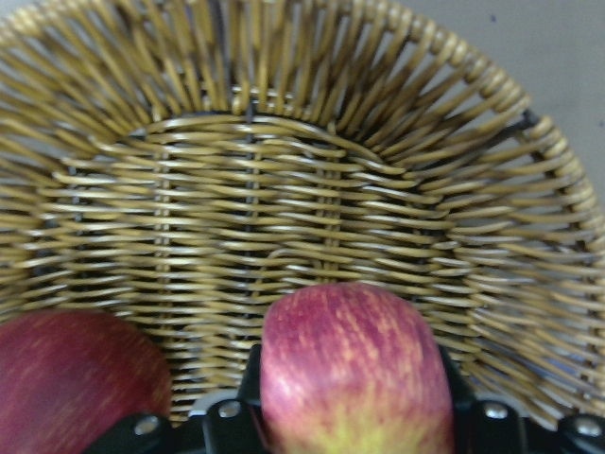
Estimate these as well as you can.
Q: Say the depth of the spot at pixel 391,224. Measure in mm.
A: 176 mm
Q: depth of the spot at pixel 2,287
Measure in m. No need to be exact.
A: 0.17 m
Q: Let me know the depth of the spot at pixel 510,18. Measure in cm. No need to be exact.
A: 15 cm
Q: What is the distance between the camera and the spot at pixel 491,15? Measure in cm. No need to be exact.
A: 15 cm
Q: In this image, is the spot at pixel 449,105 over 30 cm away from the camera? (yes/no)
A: no
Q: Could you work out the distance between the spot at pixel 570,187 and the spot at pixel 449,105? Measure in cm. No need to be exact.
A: 5 cm
